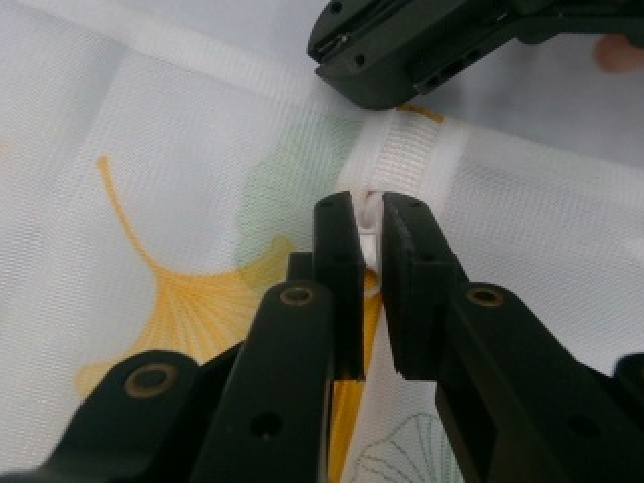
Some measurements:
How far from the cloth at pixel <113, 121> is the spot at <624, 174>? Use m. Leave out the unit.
0.139

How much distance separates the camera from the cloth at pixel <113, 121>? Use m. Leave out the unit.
0.107

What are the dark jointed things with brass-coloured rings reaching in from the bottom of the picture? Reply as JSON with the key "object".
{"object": "robot gripper fingers"}

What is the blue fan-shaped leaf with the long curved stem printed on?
White fabric, but that leaf is yellow.

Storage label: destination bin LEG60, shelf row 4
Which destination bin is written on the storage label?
The destination bin on the label is LEG60.

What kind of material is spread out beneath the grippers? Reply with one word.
Fabric

